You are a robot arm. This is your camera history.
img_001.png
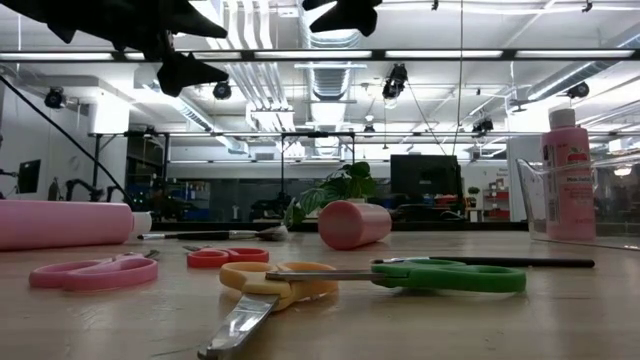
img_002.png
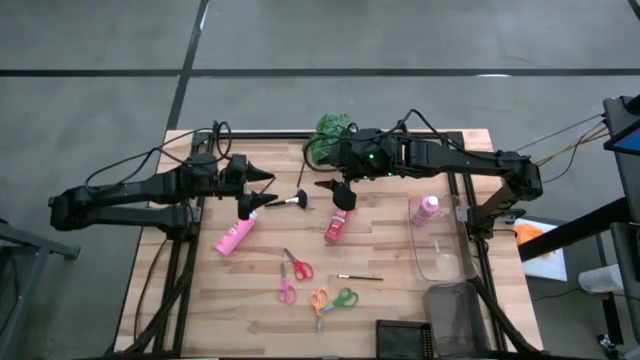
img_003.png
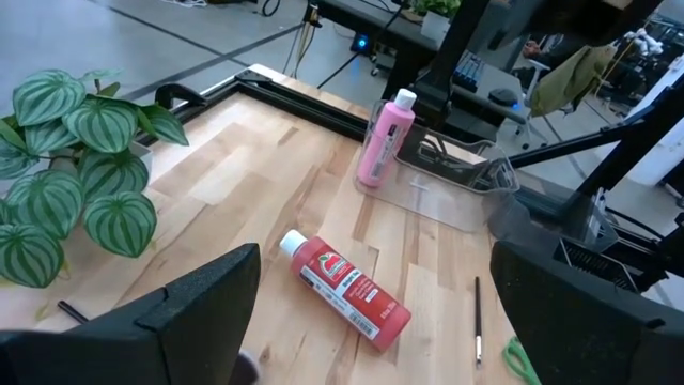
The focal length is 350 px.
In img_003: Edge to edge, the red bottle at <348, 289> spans 46 millimeters.
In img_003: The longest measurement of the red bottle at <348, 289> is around 137 millimeters.
